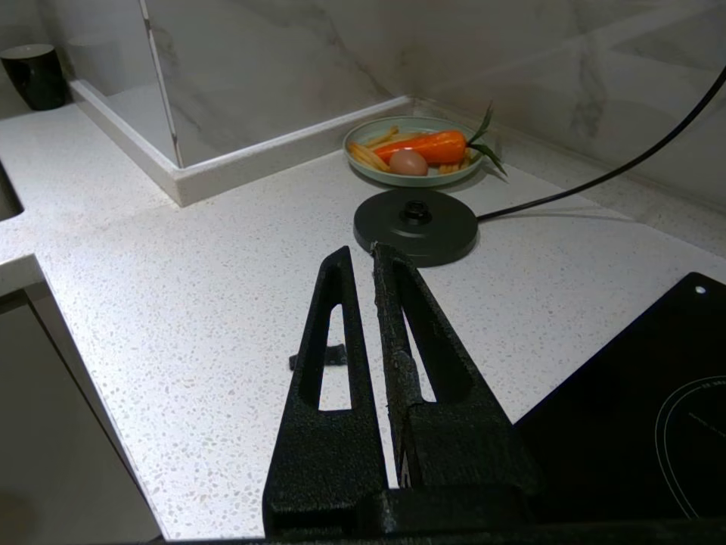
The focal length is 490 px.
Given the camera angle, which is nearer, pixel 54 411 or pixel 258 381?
pixel 258 381

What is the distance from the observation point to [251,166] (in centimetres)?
64.0

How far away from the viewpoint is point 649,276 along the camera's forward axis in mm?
503

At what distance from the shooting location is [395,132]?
74.3cm

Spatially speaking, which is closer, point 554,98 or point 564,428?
point 564,428

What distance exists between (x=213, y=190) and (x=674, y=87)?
52.2 cm

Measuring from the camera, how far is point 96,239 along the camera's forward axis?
54.8 centimetres

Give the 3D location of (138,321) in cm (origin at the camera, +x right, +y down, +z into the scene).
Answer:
(-21.3, 4.6, 44.9)

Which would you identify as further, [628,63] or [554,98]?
[554,98]

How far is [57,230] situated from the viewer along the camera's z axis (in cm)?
56.1

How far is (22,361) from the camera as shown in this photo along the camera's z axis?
591mm

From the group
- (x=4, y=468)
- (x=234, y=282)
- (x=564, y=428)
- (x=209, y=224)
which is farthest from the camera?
(x=4, y=468)

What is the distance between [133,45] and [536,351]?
0.53m

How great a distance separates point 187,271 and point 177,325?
78 mm

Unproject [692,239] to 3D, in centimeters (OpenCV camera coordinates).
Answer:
(35.1, -3.5, 54.4)

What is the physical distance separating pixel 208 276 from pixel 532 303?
12.66 inches

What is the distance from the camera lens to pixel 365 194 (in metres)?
0.62

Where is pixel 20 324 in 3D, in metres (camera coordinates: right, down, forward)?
(-0.418, 0.063, 0.567)

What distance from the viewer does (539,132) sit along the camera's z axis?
638mm

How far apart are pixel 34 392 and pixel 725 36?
0.87 metres

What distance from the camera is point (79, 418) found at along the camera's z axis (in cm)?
69.0

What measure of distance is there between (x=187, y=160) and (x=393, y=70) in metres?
0.34

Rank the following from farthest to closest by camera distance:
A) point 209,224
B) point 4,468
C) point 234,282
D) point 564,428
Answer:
point 4,468, point 209,224, point 234,282, point 564,428
